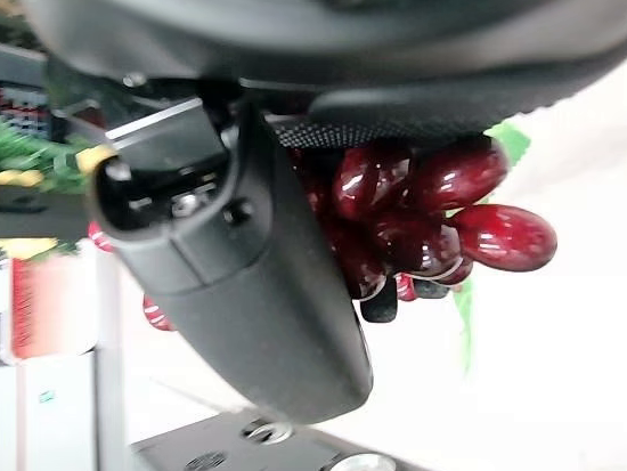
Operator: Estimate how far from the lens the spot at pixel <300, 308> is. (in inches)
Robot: I'd estimate 2.4 in.
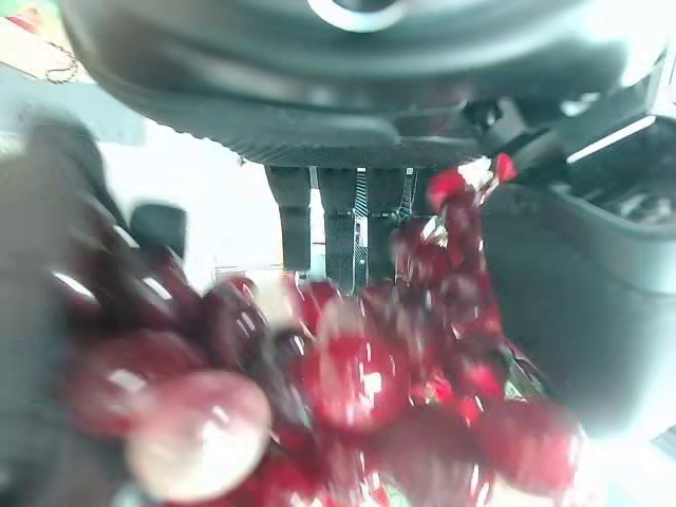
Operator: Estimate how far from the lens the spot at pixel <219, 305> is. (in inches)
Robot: I'd estimate 3.1 in.
